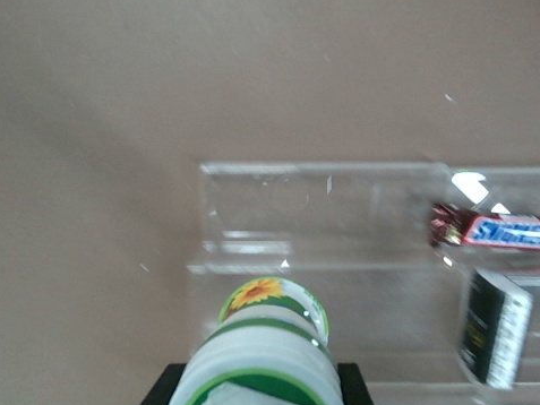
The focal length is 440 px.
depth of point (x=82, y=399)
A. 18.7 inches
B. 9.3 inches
A.
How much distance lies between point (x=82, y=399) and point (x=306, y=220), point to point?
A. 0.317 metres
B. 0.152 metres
A.
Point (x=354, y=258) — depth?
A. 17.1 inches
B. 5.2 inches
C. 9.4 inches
A.
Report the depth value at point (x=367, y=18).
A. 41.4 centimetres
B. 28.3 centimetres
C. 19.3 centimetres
A.
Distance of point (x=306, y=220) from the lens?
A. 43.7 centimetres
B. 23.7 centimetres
A.
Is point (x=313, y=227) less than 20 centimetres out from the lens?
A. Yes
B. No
B.
